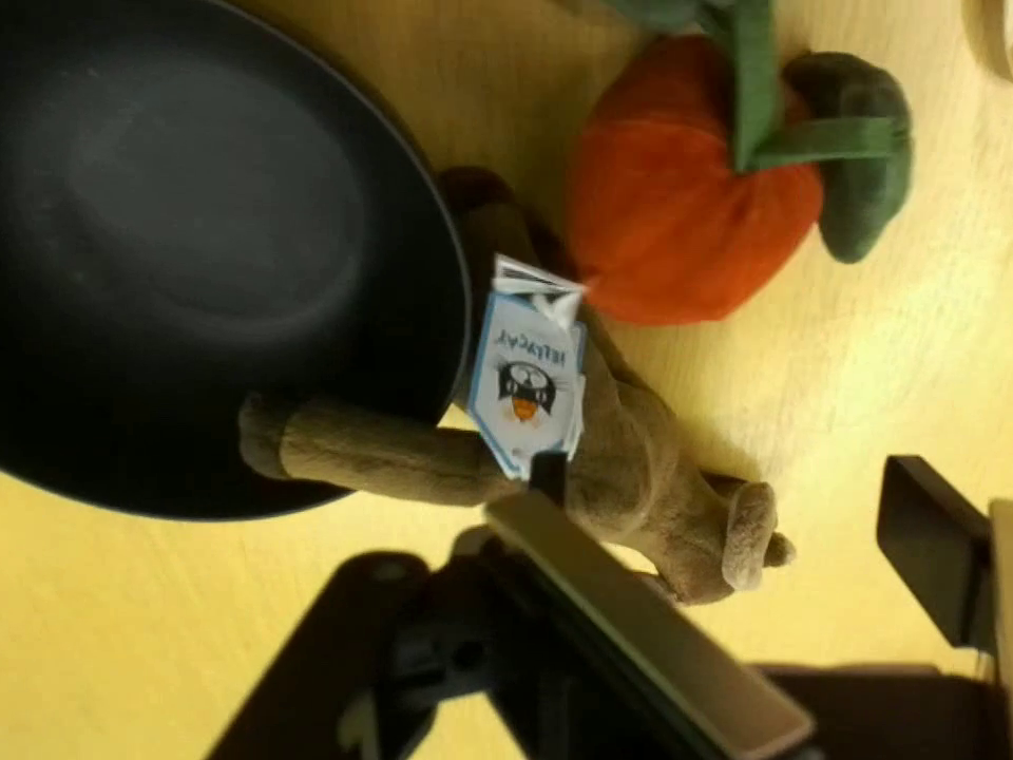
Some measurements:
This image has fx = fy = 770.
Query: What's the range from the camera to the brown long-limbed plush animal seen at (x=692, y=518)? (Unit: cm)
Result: Approx. 30.2cm
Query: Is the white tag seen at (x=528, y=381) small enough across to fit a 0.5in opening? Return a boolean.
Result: False
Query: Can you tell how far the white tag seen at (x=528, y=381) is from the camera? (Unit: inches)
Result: Approx. 9.0in
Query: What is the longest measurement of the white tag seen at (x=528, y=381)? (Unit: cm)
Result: Approx. 6.1cm
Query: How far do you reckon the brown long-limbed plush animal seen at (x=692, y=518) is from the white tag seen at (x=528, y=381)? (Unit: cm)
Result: Approx. 10.8cm
